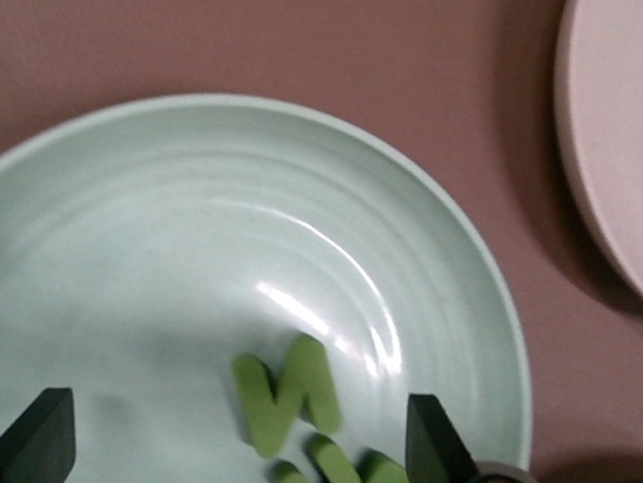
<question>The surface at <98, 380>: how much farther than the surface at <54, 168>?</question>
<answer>That's about 24 mm.</answer>
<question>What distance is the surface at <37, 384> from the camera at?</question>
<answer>Around 160 mm.</answer>
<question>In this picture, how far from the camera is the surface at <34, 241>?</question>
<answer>That's 151 mm.</answer>
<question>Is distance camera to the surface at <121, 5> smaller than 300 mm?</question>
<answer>yes</answer>
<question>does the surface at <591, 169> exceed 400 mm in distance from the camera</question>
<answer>no</answer>
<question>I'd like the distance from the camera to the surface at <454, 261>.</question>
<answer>I'd say 187 mm.</answer>
